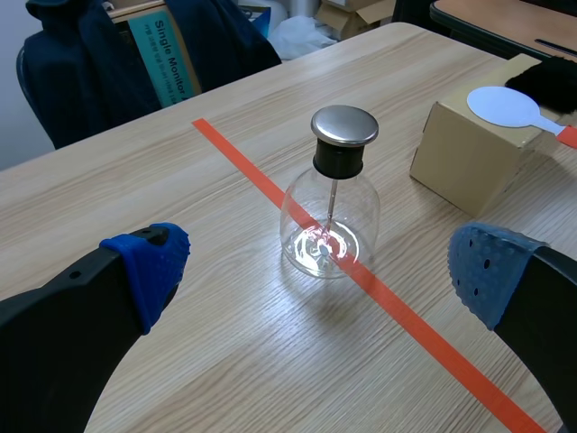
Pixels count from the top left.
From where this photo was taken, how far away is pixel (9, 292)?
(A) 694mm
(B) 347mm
B
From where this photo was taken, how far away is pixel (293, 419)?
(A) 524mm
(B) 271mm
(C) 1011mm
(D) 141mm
B
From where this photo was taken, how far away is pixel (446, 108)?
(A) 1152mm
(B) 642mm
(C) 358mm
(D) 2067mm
C
